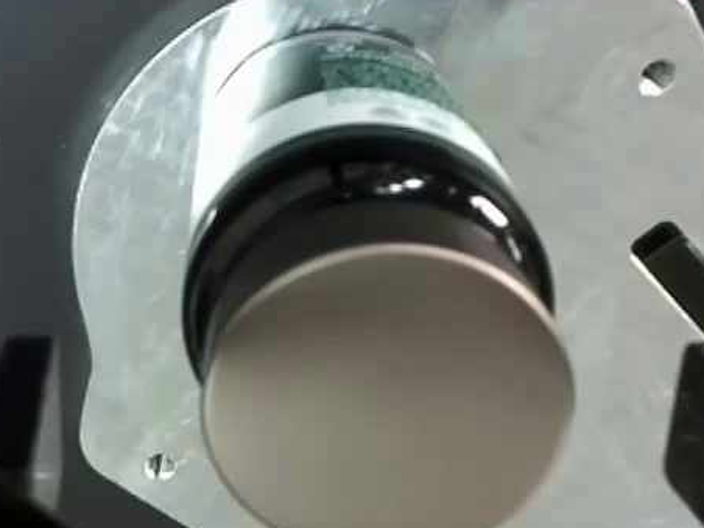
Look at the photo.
**Question:** how far is the flat silver metal plate seen at <589, 140> from the bottle seen at <379, 341> in real life
Use metres. Just the number.
**Answer:** 0.132

**Question:** From the camera, how far is the flat silver metal plate seen at <589, 140>? Use metres. Just the number.
**Answer:** 0.281

**Question:** Calculate the distance from the spot at pixel <204, 500> to the spot at pixel <661, 527>. Use metres. Just the number.
**Answer:** 0.125

**Question:** the bottle seen at <379, 341> vs the spot at pixel <158, 404>, which is further away
**Answer:** spot at pixel <158, 404>

**Question:** How far are the spot at pixel <390, 142> and the spot at pixel <288, 360> from each other? Use metres. Just the number.
**Answer:** 0.045

**Question:** How far does the camera sit from the spot at pixel <288, 360>? Use metres. Just the number.
**Answer:** 0.167

**Question:** If I'm looking through this camera, how far away is the spot at pixel <661, 527>? Use metres. Just the number.
**Answer:** 0.334

